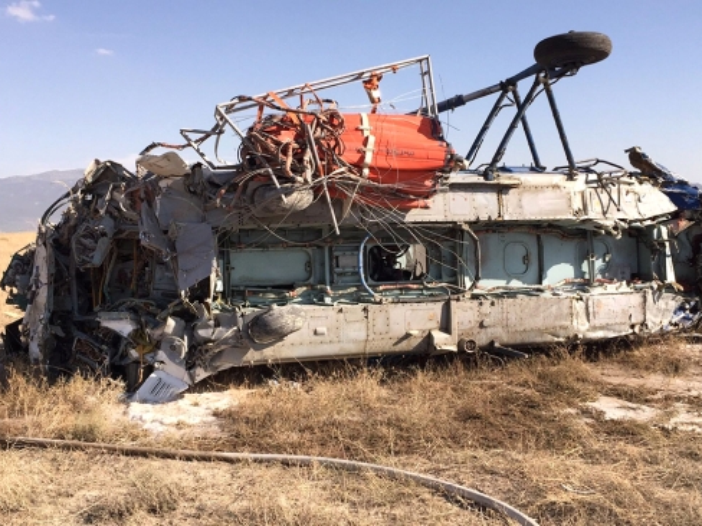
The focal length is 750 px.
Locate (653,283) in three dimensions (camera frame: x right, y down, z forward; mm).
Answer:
(4048, 279, 10049)

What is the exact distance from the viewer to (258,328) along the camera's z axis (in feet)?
24.4

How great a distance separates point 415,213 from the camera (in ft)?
27.4

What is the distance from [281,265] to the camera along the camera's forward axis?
8322 millimetres

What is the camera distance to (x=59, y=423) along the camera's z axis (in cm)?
645

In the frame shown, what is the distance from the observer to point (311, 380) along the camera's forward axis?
26.3 feet

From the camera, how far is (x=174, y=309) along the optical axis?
760 centimetres

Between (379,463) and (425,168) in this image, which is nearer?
(379,463)

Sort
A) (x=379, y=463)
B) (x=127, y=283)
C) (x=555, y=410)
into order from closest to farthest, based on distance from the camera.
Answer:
1. (x=379, y=463)
2. (x=555, y=410)
3. (x=127, y=283)

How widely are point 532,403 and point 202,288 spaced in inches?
140

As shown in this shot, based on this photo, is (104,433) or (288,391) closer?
(104,433)

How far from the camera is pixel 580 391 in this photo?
7.86 meters

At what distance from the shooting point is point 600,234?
10.00m

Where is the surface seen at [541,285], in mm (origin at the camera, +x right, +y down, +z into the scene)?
(2402, 281, 9447)

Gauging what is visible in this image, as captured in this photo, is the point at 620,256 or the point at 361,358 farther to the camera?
the point at 620,256

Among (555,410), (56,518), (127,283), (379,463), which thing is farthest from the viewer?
(127,283)

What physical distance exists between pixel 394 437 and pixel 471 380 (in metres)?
2.45

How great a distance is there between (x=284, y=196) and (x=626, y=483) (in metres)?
3.90

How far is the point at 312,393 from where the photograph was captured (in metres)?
7.53

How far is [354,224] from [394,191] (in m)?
0.59

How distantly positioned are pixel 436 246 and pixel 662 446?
370 centimetres

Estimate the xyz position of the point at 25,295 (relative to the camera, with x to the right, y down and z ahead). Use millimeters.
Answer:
(-4235, 421, 9607)

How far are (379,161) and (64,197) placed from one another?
3882 millimetres
